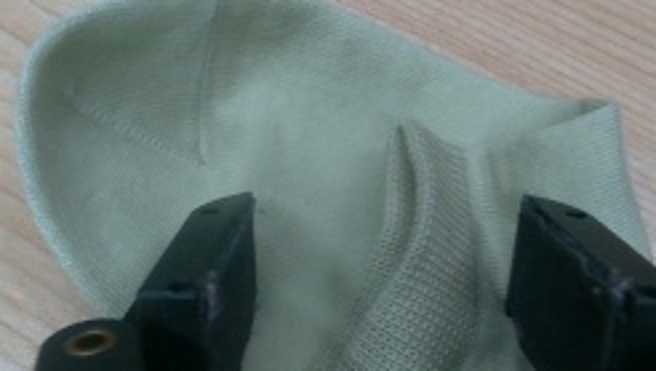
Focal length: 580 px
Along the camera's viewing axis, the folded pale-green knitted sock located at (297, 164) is 10.5 centimetres out.
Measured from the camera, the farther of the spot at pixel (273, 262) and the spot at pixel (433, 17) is the spot at pixel (433, 17).
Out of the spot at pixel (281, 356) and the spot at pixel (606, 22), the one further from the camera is the spot at pixel (606, 22).
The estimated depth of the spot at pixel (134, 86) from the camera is 10.7 centimetres.
